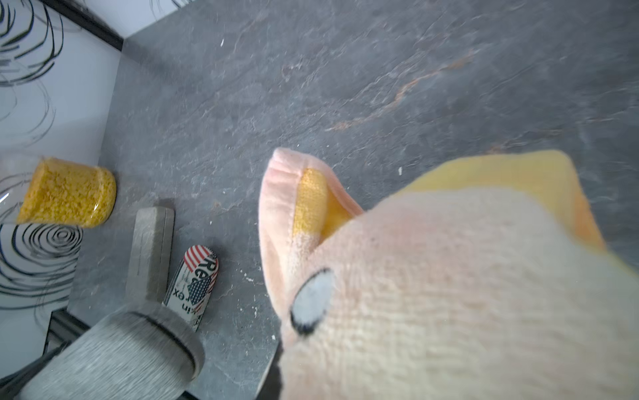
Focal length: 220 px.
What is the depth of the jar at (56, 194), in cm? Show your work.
Real size ≈ 12.5 cm
Edge pixels: (55, 223), (58, 159)
Size in pixels = sqrt((58 - 55)^2 + (223 - 159)^2) = 64 px
Depth = focal length * real size / size in pixels = 220 * 12.5 / 64 = 43.0 cm
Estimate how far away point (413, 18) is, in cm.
27.3
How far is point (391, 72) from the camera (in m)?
0.275
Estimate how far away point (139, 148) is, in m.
0.518
